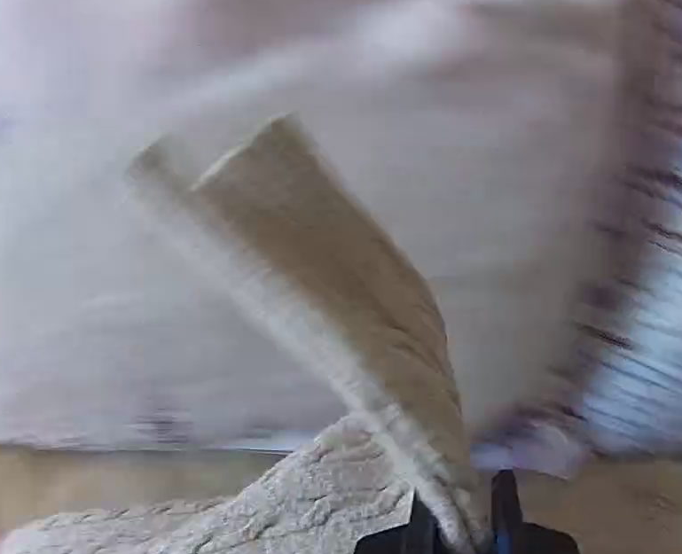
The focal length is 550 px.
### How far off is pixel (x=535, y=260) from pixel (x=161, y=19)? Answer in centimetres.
23.9

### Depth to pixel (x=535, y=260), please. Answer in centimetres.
30.2

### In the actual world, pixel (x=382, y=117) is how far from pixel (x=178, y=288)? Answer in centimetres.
13.0

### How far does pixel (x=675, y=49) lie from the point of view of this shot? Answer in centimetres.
30.9

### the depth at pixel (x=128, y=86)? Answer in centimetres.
22.6

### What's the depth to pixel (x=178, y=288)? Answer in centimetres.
27.1

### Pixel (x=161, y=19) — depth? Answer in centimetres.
21.9

